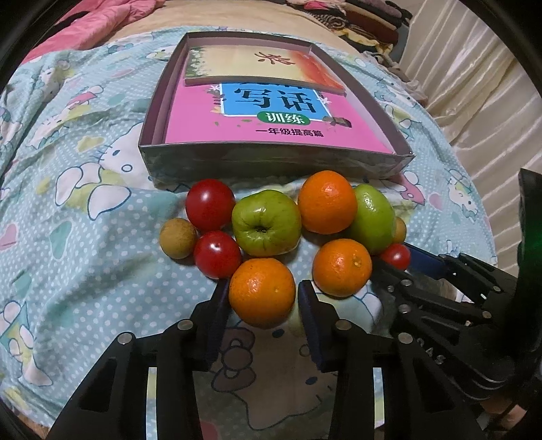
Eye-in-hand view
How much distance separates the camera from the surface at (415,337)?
Roughly 72 mm.

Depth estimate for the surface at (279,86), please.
Roughly 199 mm.

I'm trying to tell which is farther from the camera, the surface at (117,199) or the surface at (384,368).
The surface at (117,199).

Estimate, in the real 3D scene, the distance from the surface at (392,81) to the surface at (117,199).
Roughly 580 mm.

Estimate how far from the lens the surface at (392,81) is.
Roughly 341 mm.

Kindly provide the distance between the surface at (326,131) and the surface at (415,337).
Roughly 183 mm.

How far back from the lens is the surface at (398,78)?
Roughly 828 mm.

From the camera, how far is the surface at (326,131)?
Roughly 179 mm.

